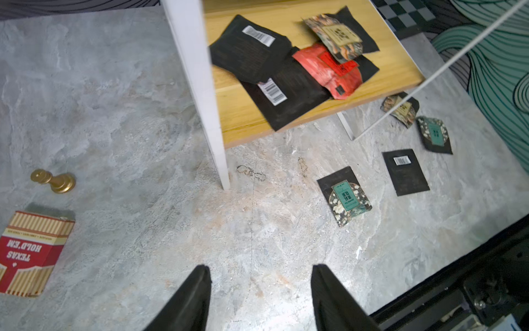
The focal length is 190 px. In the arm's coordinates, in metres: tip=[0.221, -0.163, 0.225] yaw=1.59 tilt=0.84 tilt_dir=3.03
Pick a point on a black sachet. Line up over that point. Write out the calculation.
Black sachet: at (288, 97)
Going straight down, the gripper lands at: (242, 253)
Offset right in the image ~ 0.038 m
Offset up in the image ~ 0.150 m
Image right, in the arm's axes = (cos(yaw), sin(yaw)) = (cos(1.59), sin(1.59)) = (-0.019, 1.000)
Image up, in the arm's axes = (-sin(yaw), cos(yaw)) = (-1.000, -0.019)
Move = offset right * image right + offset up * image up = 0.038 * (-0.019, 1.000) + 0.150 * (-1.000, -0.019) = (-0.151, 0.035) m
New position = tip + move = (0.221, -0.163) + (-0.151, 0.035) = (0.070, -0.128) m
Length of the move = sqrt((-0.151)**2 + 0.035**2) = 0.155 m
Lined up already (within 0.02 m)? 0.155 >= 0.02, so no
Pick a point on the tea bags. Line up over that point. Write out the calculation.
Tea bags: at (320, 57)
Going straight down, the gripper lands at: (242, 253)
Offset right in the image ~ 0.076 m
Offset up in the image ~ 0.202 m
Image right, in the arm's axes = (cos(yaw), sin(yaw)) = (cos(1.59), sin(1.59)) = (-0.019, 1.000)
Image up, in the arm's axes = (-sin(yaw), cos(yaw)) = (-1.000, -0.019)
Move = offset right * image right + offset up * image up = 0.076 * (-0.019, 1.000) + 0.202 * (-1.000, -0.019) = (-0.203, 0.072) m
New position = tip + move = (0.221, -0.163) + (-0.203, 0.072) = (0.018, -0.091) m
Length of the move = sqrt((-0.203)**2 + 0.072**2) = 0.215 m
Lined up already (within 0.02 m)? 0.215 >= 0.02, so no
